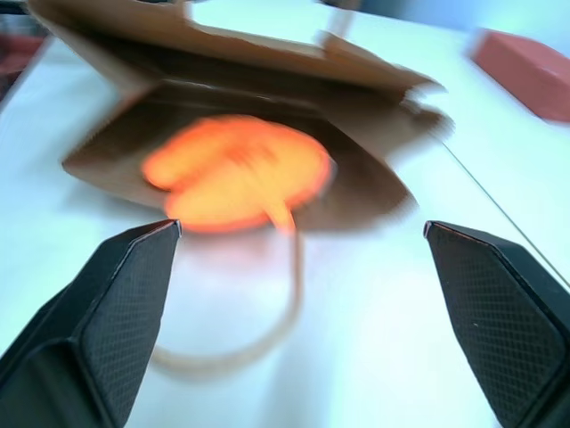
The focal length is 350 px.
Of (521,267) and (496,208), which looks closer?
(521,267)

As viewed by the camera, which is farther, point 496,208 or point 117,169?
point 496,208

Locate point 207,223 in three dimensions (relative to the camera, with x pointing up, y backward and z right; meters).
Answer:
(-0.005, -0.181, -0.037)

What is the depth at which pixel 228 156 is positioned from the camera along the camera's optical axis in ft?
0.659

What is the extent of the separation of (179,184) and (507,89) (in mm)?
505

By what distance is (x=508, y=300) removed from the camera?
0.066m

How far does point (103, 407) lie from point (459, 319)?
78 mm

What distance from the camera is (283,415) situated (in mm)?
139

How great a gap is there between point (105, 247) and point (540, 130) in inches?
19.66

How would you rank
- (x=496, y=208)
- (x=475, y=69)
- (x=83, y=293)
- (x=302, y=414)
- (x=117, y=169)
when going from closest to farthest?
(x=83, y=293), (x=302, y=414), (x=117, y=169), (x=496, y=208), (x=475, y=69)

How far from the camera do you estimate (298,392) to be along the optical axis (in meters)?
0.147

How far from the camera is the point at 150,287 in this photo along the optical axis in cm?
7.9

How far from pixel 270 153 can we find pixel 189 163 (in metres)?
0.046

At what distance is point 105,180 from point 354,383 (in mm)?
159

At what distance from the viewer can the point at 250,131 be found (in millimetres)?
215

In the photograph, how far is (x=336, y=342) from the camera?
6.47 inches

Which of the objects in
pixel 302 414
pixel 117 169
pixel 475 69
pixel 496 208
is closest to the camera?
pixel 302 414

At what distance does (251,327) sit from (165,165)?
0.100 m

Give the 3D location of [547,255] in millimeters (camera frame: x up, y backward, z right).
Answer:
(-29, -244, 187)

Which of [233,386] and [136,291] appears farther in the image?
[233,386]

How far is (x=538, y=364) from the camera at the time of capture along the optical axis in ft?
0.193

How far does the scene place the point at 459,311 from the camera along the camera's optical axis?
0.276 ft

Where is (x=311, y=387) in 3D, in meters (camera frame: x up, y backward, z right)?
(-0.074, -0.150, 0.013)
